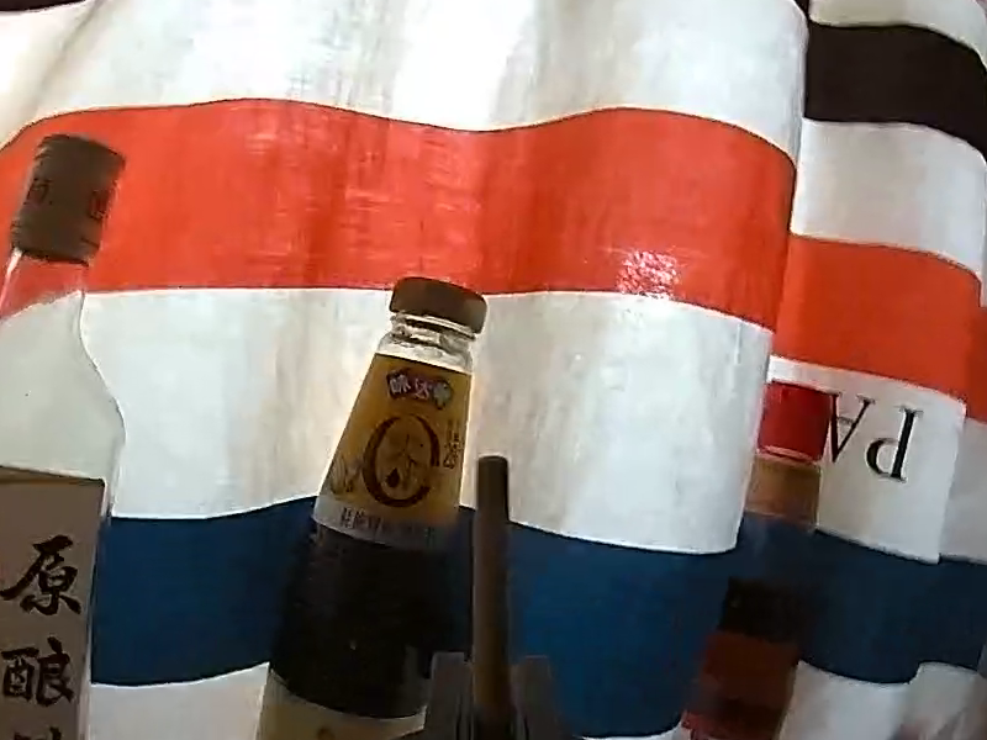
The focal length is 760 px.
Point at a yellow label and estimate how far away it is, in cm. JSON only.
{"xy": [396, 463], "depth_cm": 24.6}
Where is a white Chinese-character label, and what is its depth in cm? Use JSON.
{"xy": [4, 622], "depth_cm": 18.3}
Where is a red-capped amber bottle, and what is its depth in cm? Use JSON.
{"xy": [744, 634], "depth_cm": 32.8}
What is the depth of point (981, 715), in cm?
33.7
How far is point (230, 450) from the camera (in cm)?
24.9
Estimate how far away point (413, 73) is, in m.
0.249
